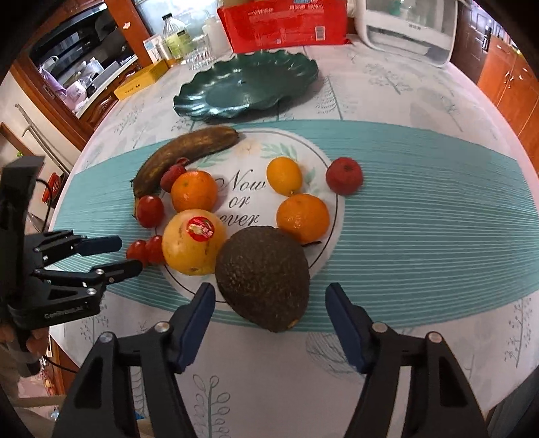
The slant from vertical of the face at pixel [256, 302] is 58°.
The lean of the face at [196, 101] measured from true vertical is 71°.
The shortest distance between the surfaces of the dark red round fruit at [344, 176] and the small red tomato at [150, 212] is 0.16 metres.
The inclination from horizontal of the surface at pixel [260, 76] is 1°.
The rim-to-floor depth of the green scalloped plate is 0.02 metres.
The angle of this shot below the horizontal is 63°.
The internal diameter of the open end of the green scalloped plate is 0.22 metres.
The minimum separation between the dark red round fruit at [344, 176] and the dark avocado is 0.07 metres.
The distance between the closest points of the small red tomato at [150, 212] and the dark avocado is 0.11 metres.
